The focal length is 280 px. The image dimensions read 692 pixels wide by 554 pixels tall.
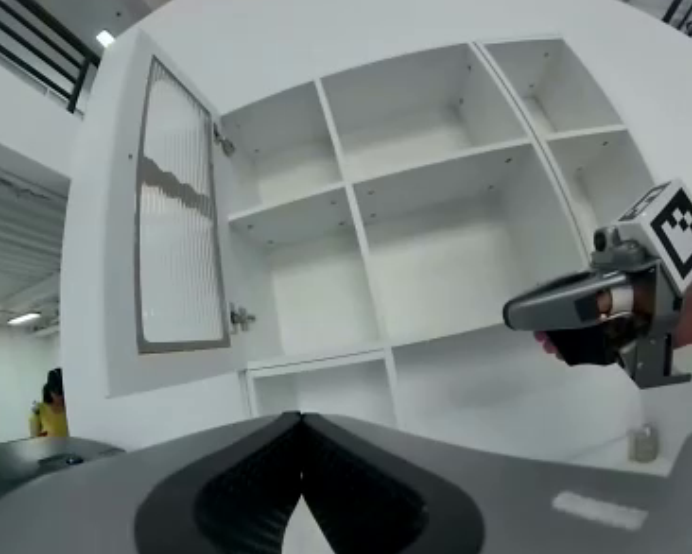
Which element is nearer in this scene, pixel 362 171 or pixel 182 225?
pixel 182 225

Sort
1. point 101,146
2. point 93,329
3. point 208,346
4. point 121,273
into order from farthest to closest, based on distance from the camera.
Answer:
1. point 101,146
2. point 93,329
3. point 208,346
4. point 121,273

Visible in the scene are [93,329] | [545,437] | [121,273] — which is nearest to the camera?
[121,273]

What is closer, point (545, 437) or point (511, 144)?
point (511, 144)

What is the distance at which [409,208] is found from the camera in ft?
2.364

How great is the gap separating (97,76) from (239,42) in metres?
1.169

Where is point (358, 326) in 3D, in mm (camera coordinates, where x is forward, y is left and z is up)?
(729, -33, -126)

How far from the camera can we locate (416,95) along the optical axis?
0.724 meters

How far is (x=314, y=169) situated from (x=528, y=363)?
78.5 centimetres

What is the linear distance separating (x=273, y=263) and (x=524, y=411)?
2.530ft

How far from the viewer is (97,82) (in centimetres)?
116.4

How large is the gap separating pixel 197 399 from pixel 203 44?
152.9 centimetres

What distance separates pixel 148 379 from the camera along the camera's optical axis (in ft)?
0.905

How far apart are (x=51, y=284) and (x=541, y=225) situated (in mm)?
3765

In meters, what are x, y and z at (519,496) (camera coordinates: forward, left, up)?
(0.046, -0.037, -0.044)

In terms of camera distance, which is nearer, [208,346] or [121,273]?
[121,273]

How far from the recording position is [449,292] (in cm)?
71.5

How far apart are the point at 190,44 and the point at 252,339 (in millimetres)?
1478

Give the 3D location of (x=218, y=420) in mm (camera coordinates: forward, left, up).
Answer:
(713, 357, -420)

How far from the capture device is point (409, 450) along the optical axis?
0.072 m

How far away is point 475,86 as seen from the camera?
2.090 feet

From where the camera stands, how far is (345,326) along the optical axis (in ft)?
2.408

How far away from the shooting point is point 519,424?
2.081 ft
